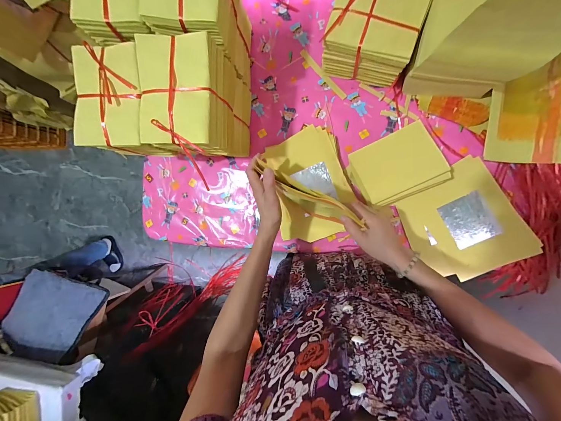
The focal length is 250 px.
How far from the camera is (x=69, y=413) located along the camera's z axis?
2.237 feet

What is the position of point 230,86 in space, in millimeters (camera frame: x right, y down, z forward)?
(-95, -232, 462)

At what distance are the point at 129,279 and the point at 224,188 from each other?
1.292m

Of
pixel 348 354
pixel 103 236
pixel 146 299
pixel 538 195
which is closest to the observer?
pixel 348 354

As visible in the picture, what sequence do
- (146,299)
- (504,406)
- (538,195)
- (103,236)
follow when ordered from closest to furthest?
(504,406)
(538,195)
(146,299)
(103,236)

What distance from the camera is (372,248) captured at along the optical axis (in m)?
0.442

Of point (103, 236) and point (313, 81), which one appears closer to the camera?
point (313, 81)

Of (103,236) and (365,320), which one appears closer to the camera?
(365,320)

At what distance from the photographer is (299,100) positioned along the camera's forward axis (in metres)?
0.609

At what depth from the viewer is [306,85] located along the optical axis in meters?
0.605

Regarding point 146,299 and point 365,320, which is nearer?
point 365,320

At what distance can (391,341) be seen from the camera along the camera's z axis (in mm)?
234

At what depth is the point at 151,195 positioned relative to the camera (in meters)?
0.674

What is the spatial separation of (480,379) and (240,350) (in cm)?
29.4

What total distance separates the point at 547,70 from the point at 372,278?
55.2 centimetres

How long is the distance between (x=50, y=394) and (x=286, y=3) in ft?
3.985

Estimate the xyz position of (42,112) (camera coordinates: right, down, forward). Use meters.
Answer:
(-1.107, -0.453, 1.143)

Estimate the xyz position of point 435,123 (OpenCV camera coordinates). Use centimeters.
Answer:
(35.3, -19.9, 55.9)

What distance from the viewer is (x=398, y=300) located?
0.345 metres

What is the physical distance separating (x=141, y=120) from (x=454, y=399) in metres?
0.499

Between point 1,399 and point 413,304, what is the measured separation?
1.065 meters

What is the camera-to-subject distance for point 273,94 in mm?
620

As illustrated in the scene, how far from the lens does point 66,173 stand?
1.522 m
